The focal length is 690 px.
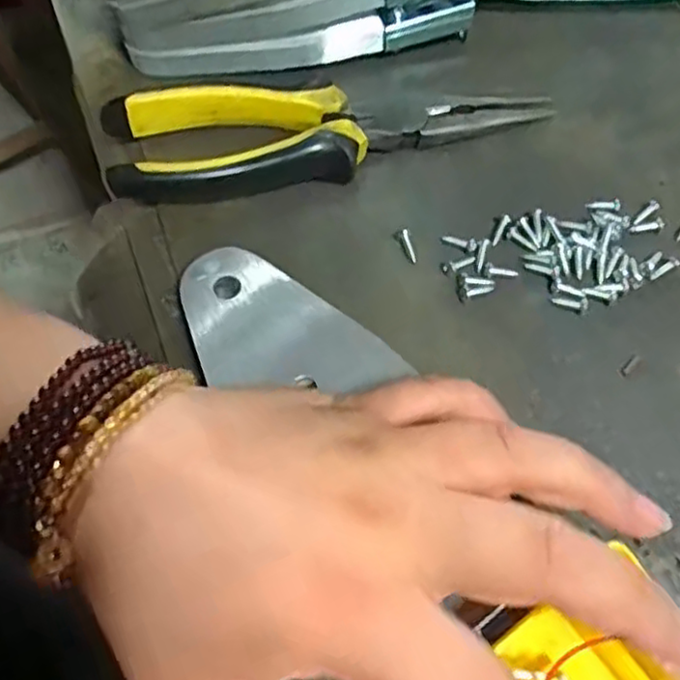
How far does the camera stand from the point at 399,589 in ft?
0.518

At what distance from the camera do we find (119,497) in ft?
0.560

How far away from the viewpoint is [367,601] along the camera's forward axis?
0.515 feet

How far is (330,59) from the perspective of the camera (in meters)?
0.317

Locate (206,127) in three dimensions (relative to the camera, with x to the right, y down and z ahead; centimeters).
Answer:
(-5.8, -9.3, 29.8)

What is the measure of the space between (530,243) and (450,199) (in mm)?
38

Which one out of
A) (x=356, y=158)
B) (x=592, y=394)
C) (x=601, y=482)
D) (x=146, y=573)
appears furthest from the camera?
(x=356, y=158)

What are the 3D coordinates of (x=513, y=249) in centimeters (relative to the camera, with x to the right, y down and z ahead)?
(7.0, -3.7, 28.0)

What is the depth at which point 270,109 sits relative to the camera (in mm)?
292

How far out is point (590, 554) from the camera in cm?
16.5

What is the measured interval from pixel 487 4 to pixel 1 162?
97.8cm

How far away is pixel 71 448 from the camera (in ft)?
0.562

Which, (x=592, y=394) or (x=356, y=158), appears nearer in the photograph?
(x=592, y=394)

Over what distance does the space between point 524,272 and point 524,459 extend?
113 millimetres

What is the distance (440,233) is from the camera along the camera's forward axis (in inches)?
11.11

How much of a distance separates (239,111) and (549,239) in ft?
0.462

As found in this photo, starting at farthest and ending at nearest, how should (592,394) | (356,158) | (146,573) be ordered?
(356,158) → (592,394) → (146,573)

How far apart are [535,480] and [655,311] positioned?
0.412 feet

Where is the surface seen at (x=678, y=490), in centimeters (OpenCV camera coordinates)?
(11.7, 5.2, 24.4)

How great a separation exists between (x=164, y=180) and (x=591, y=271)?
0.173 meters

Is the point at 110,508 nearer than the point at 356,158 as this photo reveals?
Yes

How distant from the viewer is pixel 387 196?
0.288 meters

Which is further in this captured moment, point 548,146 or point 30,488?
point 548,146
